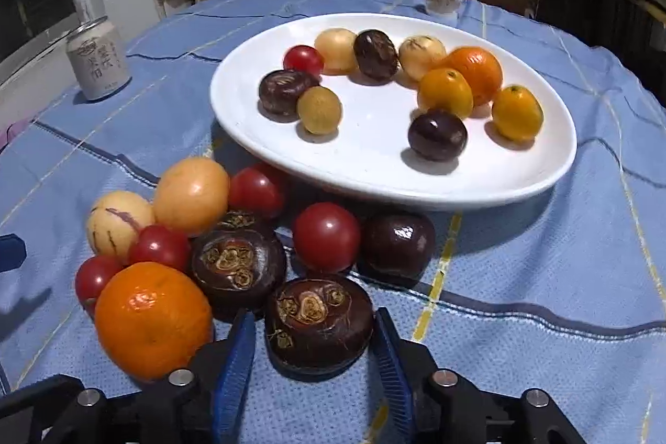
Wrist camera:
> A speaker who always confuses left and right asks for 'the left one' of the biggest orange at (154,321) and the dark purple fruit at (319,319) in this picture. Which do they actually want, the dark purple fruit at (319,319) or the biggest orange at (154,321)?
the dark purple fruit
> If a vertical line is drawn on the image halfway between the biggest orange at (154,321) and the dark purple fruit at (319,319), is the biggest orange at (154,321) to its left or right?
left
